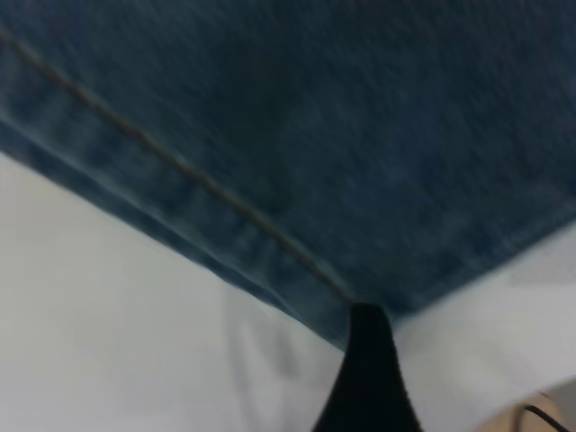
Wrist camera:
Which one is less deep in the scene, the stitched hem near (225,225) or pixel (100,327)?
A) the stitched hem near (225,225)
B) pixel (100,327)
A)
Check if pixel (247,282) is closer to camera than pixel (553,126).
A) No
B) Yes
A)
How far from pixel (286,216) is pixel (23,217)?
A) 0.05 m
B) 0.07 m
B)
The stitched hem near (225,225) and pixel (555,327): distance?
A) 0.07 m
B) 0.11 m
B)
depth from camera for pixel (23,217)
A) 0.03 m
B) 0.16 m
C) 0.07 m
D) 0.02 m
B)
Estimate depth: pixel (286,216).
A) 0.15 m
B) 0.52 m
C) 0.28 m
A)
